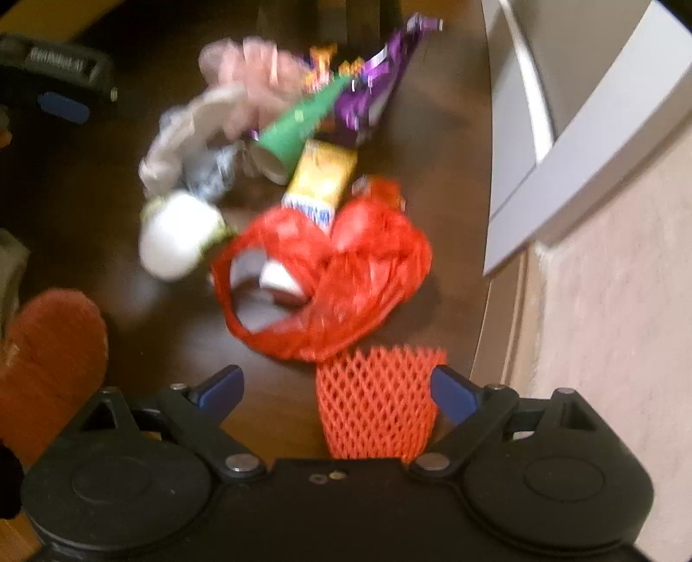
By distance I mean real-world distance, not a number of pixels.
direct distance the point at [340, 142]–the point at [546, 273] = 19.5 cm
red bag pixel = [337, 277]
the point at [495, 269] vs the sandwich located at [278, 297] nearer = not in view
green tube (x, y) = [299, 126]
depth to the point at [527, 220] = 20.9 cm
